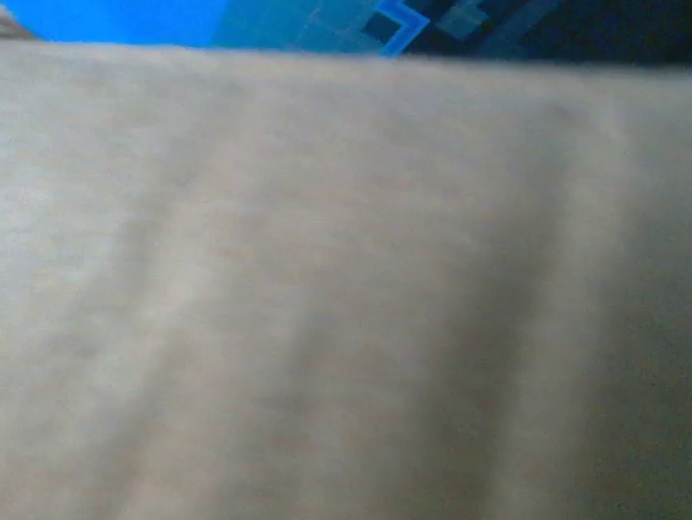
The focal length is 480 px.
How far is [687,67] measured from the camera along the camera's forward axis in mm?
468

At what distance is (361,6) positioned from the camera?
1.357 feet

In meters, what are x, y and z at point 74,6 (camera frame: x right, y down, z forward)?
(-0.228, -0.213, 0.416)

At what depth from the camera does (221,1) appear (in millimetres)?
412

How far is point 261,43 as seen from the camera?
1.483 ft

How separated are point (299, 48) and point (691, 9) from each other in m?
0.347

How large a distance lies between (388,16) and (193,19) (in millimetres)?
170

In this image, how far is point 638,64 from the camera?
46.9cm

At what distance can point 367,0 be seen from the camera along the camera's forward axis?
409 millimetres

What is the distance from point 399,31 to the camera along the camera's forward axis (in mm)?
438

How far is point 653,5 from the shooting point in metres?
0.407

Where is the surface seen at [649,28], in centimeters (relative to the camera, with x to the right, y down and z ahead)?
(27.5, -20.9, 42.9)

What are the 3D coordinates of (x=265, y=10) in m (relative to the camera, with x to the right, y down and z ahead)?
(-0.069, -0.214, 0.419)

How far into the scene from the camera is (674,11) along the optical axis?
412mm
